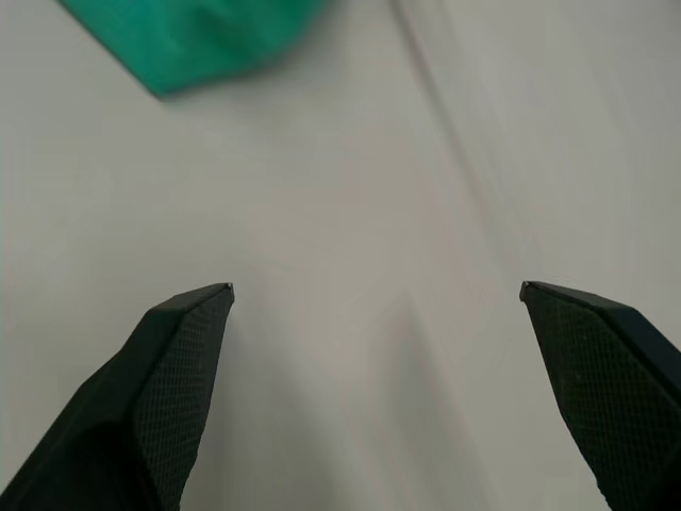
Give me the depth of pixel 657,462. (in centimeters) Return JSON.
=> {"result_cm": 6.1}
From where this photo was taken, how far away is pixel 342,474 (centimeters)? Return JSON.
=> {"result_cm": 12.5}
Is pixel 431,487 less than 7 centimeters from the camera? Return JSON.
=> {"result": false}
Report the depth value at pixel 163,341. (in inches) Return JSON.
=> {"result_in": 2.6}
